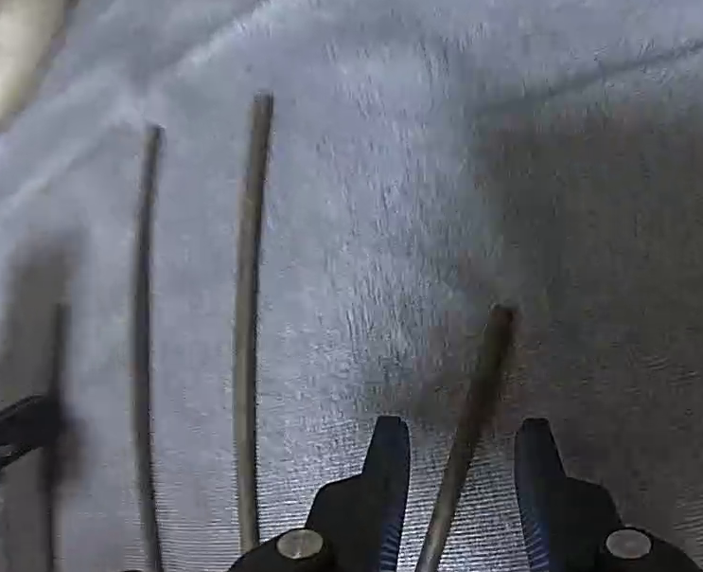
The point at (135,507) is more remote from the camera than the point at (499,534) by 7.3 centimeters.
The point at (43,541) appears at a camera distance of 23.8 centimeters.
The estimated depth of the point at (455,391) from the camera is 14.4 centimeters.
The point at (197,475) lies at roughly 18.6 centimeters from the camera.
The point at (165,456) is at a depth of 19.7 centimeters.
From where the picture was taken, the point at (195,548) is about 18.0 centimeters away.
The segment joining the point at (455,391) and the point at (197,475) has a length of 9.8 centimeters.
